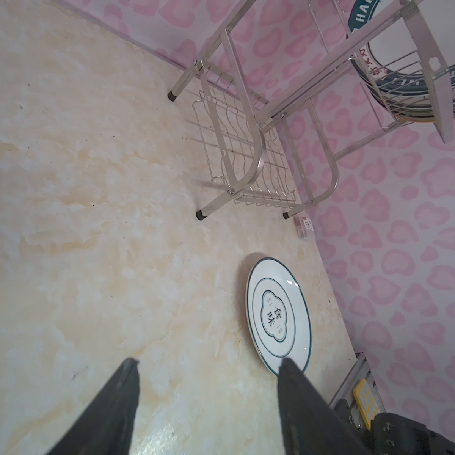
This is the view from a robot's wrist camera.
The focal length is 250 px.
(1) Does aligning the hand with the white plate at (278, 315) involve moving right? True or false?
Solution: True.
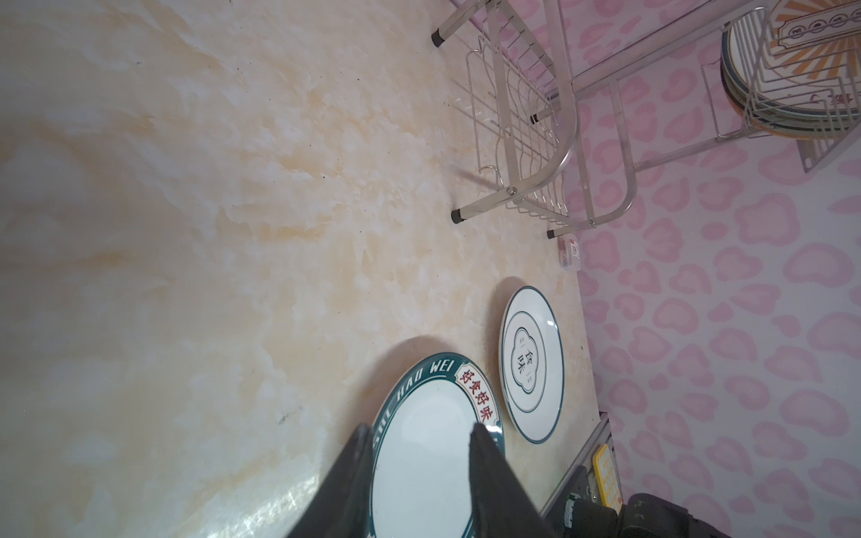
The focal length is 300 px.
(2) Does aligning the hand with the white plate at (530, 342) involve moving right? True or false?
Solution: True.
